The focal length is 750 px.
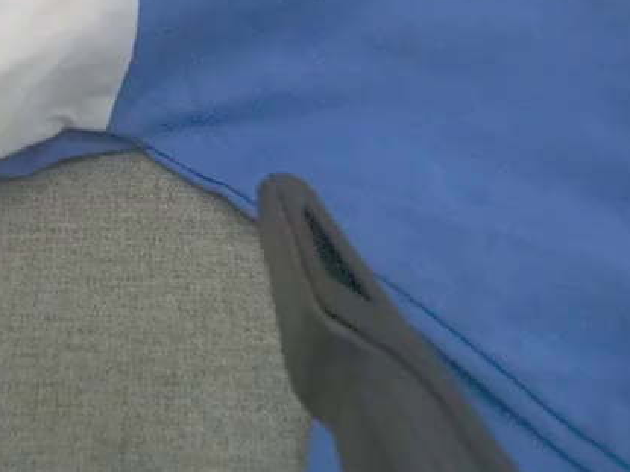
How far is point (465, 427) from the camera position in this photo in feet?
0.26

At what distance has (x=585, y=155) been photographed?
17.1 cm

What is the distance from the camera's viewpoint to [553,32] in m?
0.18

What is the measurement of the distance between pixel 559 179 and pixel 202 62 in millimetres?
75

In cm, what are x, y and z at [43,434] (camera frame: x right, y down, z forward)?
(-4.8, 3.7, 13.4)

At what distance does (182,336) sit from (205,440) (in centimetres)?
2.0

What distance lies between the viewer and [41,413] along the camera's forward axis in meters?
0.14

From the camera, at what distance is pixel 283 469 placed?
0.14 metres

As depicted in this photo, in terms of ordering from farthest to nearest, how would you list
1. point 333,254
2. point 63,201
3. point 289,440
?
point 63,201
point 289,440
point 333,254

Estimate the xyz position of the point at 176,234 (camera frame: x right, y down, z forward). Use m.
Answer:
(-0.029, 0.000, 0.161)

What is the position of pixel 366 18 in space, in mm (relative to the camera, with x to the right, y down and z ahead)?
(12, -48, 174)

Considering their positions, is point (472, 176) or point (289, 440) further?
point (472, 176)

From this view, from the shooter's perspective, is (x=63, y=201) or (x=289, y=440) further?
(x=63, y=201)

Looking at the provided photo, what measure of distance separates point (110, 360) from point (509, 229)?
3.15 inches

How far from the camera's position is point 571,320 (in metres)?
0.15

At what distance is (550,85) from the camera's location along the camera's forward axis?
176 millimetres

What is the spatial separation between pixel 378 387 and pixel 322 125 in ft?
0.32

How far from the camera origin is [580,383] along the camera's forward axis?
0.487 ft

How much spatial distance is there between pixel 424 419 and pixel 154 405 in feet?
0.24

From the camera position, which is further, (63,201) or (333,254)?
(63,201)

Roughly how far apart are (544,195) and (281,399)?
67 millimetres

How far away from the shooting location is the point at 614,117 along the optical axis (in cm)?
17.2

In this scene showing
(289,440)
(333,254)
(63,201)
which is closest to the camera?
(333,254)
